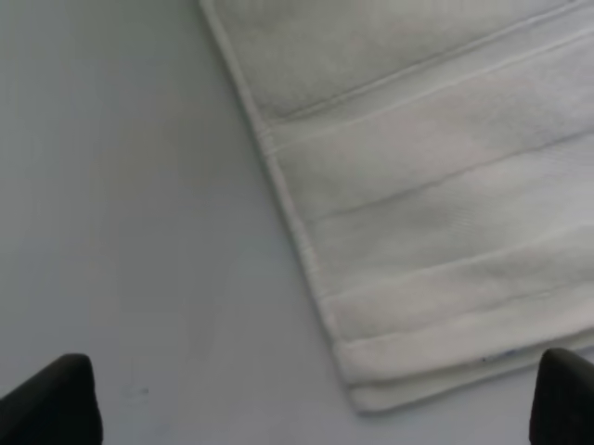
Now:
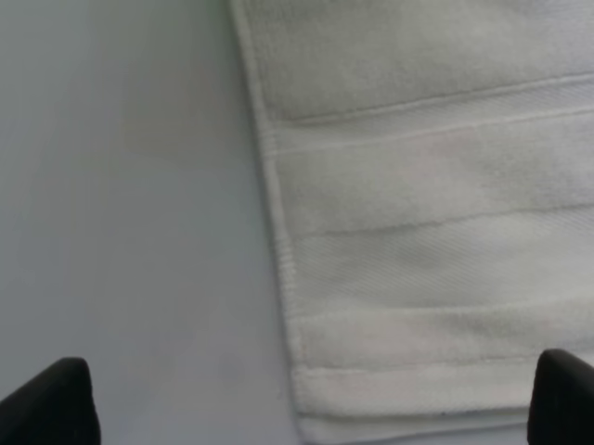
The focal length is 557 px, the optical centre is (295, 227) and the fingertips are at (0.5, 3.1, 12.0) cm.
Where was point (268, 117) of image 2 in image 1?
[262, 118]
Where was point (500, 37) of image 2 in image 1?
out of view
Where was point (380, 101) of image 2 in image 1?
[362, 80]
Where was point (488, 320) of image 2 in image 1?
[506, 262]
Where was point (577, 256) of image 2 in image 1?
[579, 184]
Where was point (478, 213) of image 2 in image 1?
[474, 165]
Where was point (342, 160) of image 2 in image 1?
[337, 143]
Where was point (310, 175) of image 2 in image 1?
[310, 163]
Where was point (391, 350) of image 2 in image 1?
[420, 310]
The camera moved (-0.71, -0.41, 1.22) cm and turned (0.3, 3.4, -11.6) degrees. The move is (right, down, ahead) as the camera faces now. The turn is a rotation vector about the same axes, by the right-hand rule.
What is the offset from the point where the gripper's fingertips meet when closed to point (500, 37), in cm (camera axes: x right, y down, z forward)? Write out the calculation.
Same point in image 1: out of view, so can't triangulate
Depth by eye ~ 17.7 cm
Right of the camera ~ 6.4 cm
Down from the camera ~ -5.9 cm
Offset = (right, down, depth) - fingertips = (6.4, -5.9, 17.7) - (0.5, 3.1, 12.0) = (5.9, -9.0, 5.7) cm
If I closed now, would that point be between the fingertips? no
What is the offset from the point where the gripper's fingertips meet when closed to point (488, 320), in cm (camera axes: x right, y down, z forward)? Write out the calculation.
Same point in image 1: (506, 262)
Lens distortion: small
With the camera's turn undone = (506, 262) rotated by (-0.3, -3.4, 11.6) degrees = (458, 302)
Shift in x = 458 - 488 = -30 px
Pixels from centre = 458 - 295 = 163 px
Depth = (focal length * move right - pixels from centre * move ahead) / shift = (557 * (-0.71) - 163 * 1.22) / (-30) = (-395.47 - 198.86) / (-30) = -594.33 / (-30) = 19.8 cm
Right of the camera = (x - centre x) * depth / focal length = (488 - 295) * 19.8 / 557 = 6.9 cm
Down from the camera = (y - centre y) * depth / focal length = (320 - 227) * 19.8 / 557 = 3.3 cm
Offset = (right, down, depth) - fingertips = (6.9, 3.3, 19.8) - (0.5, 3.1, 12.0) = (6.4, 0.2, 7.8) cm
If I closed now, would that point be between the fingertips? no
